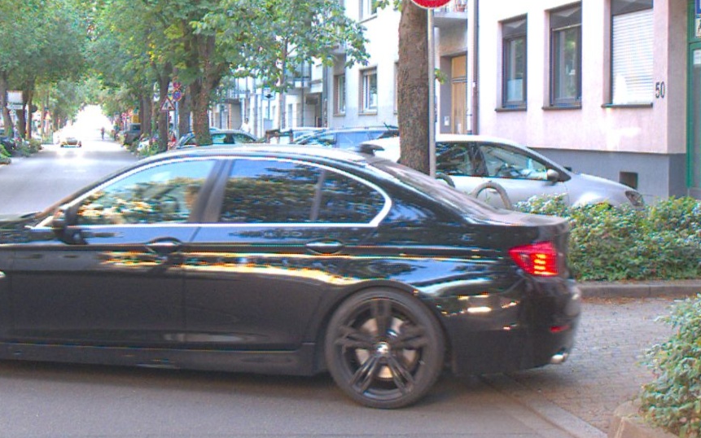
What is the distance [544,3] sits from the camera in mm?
27113

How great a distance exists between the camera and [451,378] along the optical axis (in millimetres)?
7555

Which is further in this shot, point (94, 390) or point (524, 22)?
point (524, 22)

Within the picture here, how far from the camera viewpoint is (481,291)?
24.7 feet

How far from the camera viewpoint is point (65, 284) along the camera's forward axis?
7.94 m

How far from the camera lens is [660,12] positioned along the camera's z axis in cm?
2167

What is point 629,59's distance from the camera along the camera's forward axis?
23263 millimetres

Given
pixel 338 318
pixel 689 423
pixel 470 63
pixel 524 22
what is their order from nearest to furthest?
pixel 689 423, pixel 338 318, pixel 524 22, pixel 470 63

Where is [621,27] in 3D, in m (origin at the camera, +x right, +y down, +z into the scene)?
(4.84, -3.26, 23.63)

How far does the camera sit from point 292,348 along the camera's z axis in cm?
774

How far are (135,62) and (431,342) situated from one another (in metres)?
55.5

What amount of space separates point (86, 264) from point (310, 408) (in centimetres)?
156

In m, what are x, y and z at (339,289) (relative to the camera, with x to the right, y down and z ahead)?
(-0.06, 0.39, 7.61)

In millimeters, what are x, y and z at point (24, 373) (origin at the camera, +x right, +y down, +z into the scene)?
(-2068, 936, 8310)

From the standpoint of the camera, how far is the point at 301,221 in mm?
8588

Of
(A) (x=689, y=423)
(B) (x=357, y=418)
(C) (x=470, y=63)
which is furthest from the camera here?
(C) (x=470, y=63)

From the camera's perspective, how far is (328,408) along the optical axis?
7.54 meters

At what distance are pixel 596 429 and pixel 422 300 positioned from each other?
1151mm

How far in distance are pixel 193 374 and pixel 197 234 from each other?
3.23 ft

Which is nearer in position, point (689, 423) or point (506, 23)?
point (689, 423)

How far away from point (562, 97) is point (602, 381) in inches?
743

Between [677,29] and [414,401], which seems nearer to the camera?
[414,401]

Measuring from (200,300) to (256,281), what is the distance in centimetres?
35
